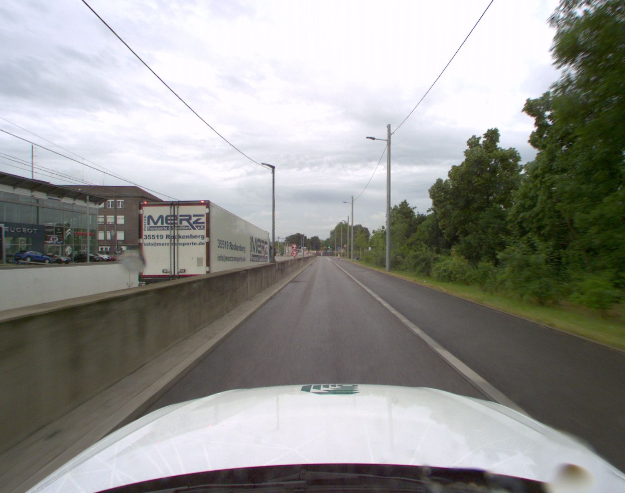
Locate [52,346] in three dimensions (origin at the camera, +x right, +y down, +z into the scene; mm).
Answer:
(-2176, 829, 2989)

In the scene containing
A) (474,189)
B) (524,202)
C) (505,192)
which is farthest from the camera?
(474,189)

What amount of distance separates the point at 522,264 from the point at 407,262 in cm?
1586

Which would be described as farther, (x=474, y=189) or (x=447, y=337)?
(x=474, y=189)

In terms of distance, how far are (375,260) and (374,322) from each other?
3169cm

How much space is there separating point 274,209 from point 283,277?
13.4 feet

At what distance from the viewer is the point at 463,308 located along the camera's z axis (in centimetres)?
855

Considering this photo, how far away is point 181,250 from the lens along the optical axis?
12106 millimetres

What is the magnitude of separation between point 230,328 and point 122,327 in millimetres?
2680

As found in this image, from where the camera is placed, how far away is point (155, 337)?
15.7ft

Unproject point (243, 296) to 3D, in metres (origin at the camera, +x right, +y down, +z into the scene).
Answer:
(-1.98, 1.42, 10.10)

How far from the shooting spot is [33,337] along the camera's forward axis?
247cm

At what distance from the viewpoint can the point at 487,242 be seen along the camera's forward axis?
18659mm

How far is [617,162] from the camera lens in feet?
49.1

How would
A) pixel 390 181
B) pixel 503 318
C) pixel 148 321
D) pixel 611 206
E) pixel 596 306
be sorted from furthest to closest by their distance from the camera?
pixel 390 181
pixel 611 206
pixel 596 306
pixel 503 318
pixel 148 321

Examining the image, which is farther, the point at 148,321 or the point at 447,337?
the point at 447,337

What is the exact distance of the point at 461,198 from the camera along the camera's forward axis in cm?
2438

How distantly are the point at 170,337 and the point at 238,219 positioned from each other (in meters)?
12.2

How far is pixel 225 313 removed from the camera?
313 inches

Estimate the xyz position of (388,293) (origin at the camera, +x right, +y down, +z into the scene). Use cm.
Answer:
(260, 160, 1175)

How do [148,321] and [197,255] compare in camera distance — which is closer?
[148,321]

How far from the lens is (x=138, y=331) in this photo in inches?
171

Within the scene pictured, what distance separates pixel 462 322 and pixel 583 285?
4.32 metres
